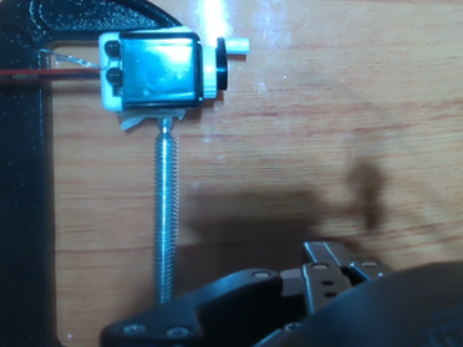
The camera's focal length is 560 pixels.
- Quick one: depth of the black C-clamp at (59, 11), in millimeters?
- 386 mm
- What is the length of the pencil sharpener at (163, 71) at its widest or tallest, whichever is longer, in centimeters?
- 7.8 cm
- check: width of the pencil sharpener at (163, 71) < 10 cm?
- yes
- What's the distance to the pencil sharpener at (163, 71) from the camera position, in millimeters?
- 325 mm
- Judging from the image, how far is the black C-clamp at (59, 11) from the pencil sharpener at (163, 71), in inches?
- 4.3 in
